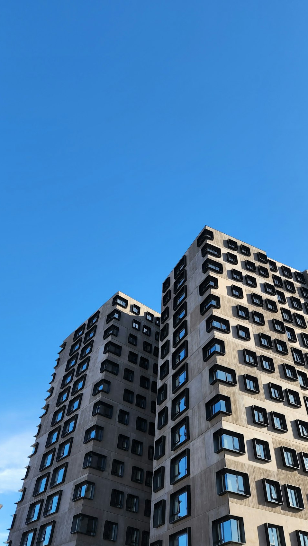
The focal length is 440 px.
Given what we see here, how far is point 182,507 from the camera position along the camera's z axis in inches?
1586

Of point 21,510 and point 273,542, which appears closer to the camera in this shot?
point 273,542

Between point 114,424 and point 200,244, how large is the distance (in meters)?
26.0

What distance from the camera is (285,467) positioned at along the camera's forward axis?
132ft

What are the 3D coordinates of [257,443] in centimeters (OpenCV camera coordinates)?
(927, 1536, 4005)

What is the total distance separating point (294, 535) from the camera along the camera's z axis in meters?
36.3

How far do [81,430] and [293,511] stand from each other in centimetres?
2914

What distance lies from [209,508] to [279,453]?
8860 millimetres

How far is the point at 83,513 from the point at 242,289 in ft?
101

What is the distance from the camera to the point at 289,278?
63.8 meters

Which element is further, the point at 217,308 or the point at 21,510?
the point at 21,510

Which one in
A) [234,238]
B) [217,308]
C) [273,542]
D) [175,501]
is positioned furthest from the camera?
[234,238]

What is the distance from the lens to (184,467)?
1673 inches

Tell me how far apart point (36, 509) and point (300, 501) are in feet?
117

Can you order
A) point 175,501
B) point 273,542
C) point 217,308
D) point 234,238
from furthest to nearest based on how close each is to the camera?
point 234,238
point 217,308
point 175,501
point 273,542

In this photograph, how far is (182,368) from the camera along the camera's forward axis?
5074 centimetres

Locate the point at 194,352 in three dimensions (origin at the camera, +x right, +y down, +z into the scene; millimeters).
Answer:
(4551, 8899, 49412)

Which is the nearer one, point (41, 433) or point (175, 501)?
point (175, 501)

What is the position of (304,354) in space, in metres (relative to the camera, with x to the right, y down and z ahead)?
(18.14, 9.83, 53.66)

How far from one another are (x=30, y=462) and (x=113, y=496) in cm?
2209

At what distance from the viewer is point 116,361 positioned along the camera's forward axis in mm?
63831

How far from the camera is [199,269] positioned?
56.5 m

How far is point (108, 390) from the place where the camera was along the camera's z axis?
196 feet
